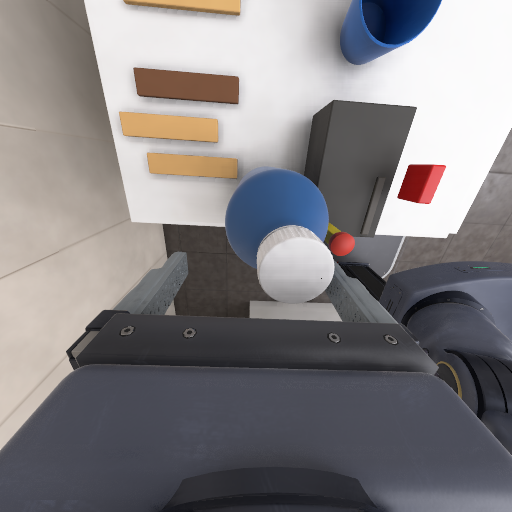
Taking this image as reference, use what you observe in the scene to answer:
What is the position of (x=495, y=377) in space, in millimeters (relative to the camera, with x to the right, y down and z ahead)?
(332, 169, 272)

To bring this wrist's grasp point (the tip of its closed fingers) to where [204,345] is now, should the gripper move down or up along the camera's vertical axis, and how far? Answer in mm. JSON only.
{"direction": "down", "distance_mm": 20}

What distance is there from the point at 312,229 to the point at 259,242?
40 millimetres

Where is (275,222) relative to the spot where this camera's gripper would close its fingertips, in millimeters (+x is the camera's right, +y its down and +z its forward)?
(14, -31, -30)

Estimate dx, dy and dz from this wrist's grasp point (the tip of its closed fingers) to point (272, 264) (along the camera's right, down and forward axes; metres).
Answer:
(0.010, -0.004, -0.060)

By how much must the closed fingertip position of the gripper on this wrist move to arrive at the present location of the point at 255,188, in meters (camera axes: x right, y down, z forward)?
(0.000, -0.063, -0.006)

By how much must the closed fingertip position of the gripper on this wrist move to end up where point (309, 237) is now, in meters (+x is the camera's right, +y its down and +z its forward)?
(0.029, -0.018, -0.062)

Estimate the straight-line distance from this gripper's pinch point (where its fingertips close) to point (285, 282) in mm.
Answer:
58

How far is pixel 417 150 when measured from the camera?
0.32 meters

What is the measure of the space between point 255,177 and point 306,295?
0.11 metres

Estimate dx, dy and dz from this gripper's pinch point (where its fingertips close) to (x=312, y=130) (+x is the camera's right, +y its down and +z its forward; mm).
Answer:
(84, -194, 126)

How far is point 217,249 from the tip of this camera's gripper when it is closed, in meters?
1.17

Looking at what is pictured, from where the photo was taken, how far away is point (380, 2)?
24.0 centimetres

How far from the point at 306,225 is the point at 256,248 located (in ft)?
0.13

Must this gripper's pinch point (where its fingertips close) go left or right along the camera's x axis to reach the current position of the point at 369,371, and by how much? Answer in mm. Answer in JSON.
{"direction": "right", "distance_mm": 35}

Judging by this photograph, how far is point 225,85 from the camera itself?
0.27 meters

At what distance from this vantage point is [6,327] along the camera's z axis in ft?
1.45

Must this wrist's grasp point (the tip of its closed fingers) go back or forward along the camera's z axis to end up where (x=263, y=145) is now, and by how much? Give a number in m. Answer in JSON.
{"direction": "forward", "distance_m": 0.144}

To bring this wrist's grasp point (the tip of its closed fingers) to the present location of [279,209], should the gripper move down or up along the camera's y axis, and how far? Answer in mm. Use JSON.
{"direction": "up", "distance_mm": 42}

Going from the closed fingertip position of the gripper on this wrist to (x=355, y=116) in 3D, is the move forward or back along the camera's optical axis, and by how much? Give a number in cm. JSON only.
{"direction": "forward", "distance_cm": 6.4}
